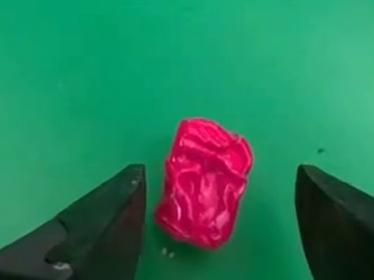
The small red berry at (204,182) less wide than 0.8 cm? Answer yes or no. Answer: No
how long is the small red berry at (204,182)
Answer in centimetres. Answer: Best guess, 3.0 cm.
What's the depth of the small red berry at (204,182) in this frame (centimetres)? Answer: Its depth is about 10.5 cm.
